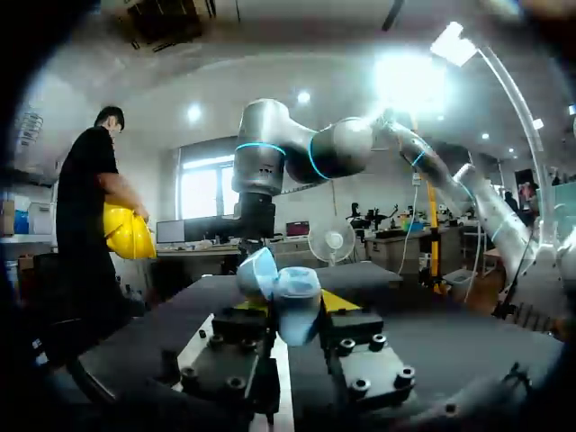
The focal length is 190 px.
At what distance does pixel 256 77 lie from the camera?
162.4 cm

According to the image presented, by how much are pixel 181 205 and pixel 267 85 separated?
2.332m

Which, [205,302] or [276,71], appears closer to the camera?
[205,302]

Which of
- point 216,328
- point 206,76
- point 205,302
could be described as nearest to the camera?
point 216,328

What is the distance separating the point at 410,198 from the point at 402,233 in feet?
5.061

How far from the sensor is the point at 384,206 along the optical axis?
2.758m

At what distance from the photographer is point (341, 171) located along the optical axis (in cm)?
31.4

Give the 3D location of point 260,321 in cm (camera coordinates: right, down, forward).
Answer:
(-1.5, 4.3, 7.1)

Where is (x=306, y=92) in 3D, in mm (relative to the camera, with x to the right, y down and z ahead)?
(126, -1591, 1974)

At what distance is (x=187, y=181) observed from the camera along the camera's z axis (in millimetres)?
2842

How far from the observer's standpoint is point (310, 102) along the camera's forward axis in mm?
2180

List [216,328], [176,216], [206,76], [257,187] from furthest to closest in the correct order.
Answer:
1. [176,216]
2. [206,76]
3. [257,187]
4. [216,328]

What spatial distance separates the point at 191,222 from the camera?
244.0 centimetres

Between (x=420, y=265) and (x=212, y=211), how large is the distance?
2903 mm

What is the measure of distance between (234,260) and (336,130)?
220.8 centimetres

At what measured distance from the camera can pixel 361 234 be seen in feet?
6.282

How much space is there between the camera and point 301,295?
86 mm

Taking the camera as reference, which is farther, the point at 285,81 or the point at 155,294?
the point at 155,294

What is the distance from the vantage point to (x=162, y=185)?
2665 millimetres

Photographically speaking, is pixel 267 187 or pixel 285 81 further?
pixel 285 81

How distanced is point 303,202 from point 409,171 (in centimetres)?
195.3

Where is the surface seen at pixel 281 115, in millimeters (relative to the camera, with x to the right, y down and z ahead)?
(-29, -199, 322)

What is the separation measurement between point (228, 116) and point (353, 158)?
8.454 ft
